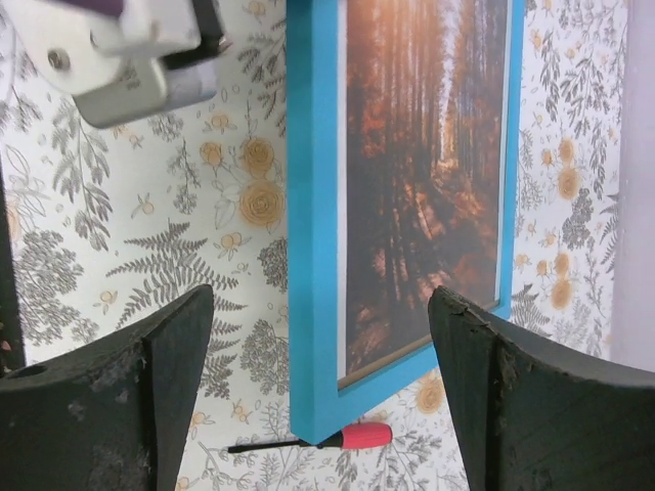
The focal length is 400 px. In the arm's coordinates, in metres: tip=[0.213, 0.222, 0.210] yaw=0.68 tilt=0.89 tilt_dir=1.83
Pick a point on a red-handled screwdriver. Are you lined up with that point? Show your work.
Red-handled screwdriver: at (366, 435)
Going straight down, the gripper lands at: (211, 247)
Gap right in the image ≈ 0.140 m
Gap up in the image ≈ -0.191 m
Image right, in the arm's axes = (cos(yaw), sin(yaw)) = (cos(0.68), sin(0.68)) = (0.778, 0.629)
Image up, in the arm's axes = (-sin(yaw), cos(yaw)) = (-0.629, 0.778)
Move = gap right · image right + gap up · image up = 0.140 · (0.778, 0.629) + (-0.191) · (-0.629, 0.778) = (0.229, -0.061) m
New position = tip + move = (0.213, 0.222) + (0.229, -0.061) = (0.442, 0.161) m
Length of the move = √(0.229² + (-0.061)²) = 0.237 m
Lined up (within 0.02 m)? 0.237 ≥ 0.02, so no
